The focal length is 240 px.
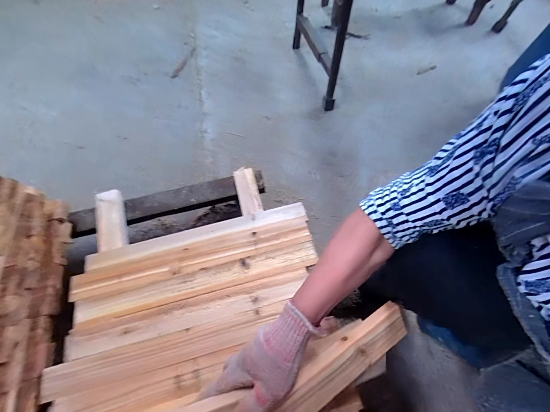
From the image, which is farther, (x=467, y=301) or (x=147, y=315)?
(x=147, y=315)

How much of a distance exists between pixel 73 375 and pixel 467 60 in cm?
169.4

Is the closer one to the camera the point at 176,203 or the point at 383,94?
the point at 176,203

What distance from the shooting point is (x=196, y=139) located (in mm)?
884

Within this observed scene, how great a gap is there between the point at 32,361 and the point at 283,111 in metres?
0.914

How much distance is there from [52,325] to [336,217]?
0.714 metres

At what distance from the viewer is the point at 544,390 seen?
291 mm

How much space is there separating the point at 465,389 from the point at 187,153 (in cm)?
101.8

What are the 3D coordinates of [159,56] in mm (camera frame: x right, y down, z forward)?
(-484, -628, 999)

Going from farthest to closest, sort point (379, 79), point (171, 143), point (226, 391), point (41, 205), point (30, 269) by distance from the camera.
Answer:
point (379, 79), point (171, 143), point (41, 205), point (30, 269), point (226, 391)

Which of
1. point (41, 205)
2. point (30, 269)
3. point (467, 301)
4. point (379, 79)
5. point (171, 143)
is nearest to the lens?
point (467, 301)

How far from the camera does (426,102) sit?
97.5 centimetres

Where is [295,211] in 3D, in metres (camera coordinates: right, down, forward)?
(0.051, 0.013, 0.583)

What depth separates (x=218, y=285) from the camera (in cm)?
48.8

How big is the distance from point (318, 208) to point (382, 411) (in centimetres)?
51.2

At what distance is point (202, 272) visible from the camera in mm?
498

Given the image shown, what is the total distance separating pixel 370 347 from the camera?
0.335 meters

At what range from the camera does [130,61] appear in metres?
0.999

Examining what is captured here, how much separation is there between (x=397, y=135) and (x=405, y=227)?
29.31 inches

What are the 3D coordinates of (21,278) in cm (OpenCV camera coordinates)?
(-45.7, 13.0, 43.0)

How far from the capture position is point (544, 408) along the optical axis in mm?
278

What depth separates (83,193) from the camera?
77.6 centimetres

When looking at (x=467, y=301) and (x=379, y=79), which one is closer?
(x=467, y=301)
